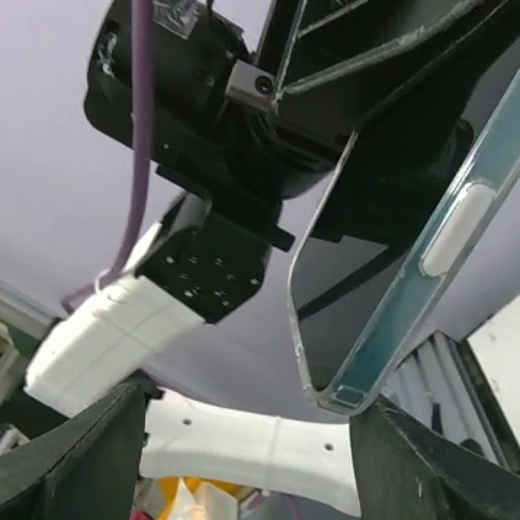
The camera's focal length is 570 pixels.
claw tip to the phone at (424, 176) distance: 7 centimetres
